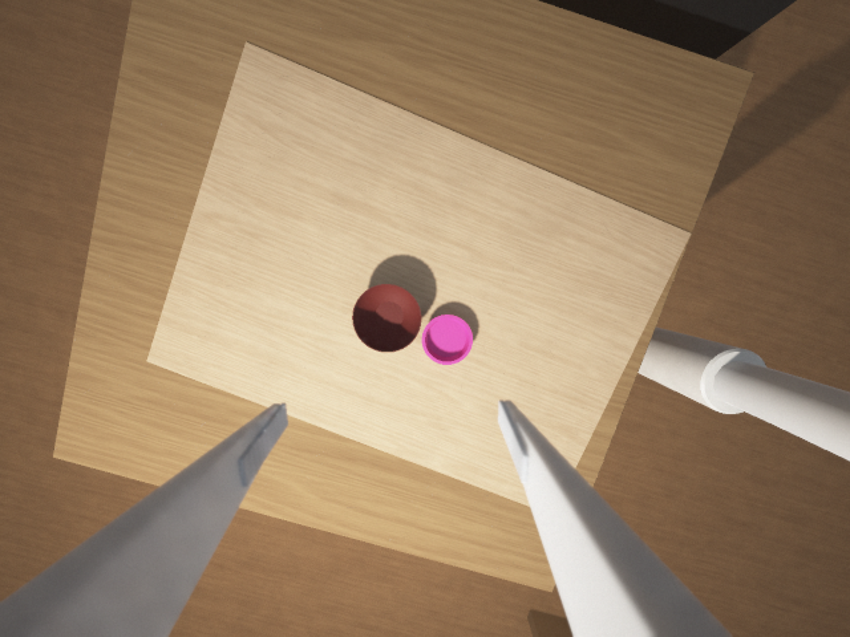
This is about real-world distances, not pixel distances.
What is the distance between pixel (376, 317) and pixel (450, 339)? 104mm
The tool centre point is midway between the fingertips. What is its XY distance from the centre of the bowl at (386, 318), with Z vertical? 40mm
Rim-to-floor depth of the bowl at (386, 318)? 33mm
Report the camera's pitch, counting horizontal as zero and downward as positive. 82 deg
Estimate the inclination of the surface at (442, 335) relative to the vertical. 90 deg
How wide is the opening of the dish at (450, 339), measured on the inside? 58mm
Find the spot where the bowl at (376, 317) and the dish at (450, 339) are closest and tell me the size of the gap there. 12mm
